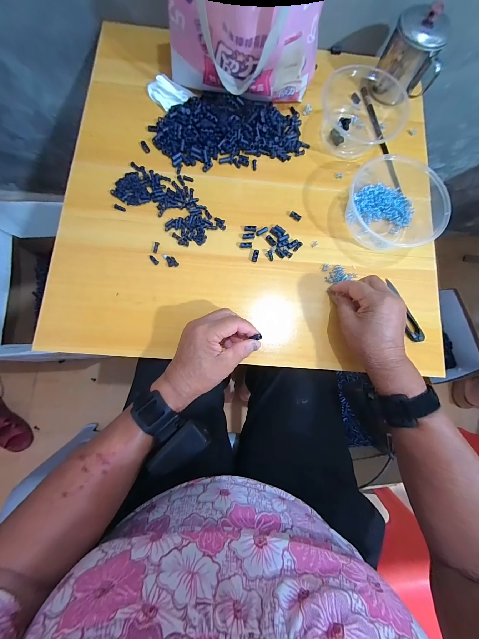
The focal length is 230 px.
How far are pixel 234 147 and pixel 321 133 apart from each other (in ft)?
0.52

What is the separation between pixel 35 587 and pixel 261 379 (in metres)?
0.31

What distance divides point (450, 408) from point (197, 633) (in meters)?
1.07

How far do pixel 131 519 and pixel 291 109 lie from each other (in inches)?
25.93

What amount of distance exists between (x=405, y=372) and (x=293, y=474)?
8.39 inches

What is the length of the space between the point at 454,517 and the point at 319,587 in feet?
0.49

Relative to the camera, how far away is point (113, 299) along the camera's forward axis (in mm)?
337

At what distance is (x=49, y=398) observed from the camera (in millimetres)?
749

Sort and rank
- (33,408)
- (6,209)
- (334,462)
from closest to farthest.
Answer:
1. (334,462)
2. (6,209)
3. (33,408)

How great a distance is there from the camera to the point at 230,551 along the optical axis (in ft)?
0.67

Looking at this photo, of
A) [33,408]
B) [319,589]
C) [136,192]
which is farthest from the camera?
[33,408]

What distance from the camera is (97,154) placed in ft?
1.21

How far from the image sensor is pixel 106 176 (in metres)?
0.37

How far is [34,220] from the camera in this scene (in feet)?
2.20

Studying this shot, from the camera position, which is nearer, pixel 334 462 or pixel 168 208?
pixel 334 462

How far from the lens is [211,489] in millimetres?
279

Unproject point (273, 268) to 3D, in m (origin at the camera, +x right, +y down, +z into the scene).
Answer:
(0.053, -0.079, 0.363)

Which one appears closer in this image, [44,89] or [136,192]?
[136,192]

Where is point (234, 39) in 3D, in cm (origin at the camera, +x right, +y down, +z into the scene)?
(-0.7, -36.1, 29.9)

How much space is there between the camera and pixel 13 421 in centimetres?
69.5

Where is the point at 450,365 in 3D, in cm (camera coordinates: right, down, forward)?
(78.7, 17.2, 86.5)

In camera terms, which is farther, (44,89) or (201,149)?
(44,89)

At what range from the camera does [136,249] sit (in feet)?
1.16
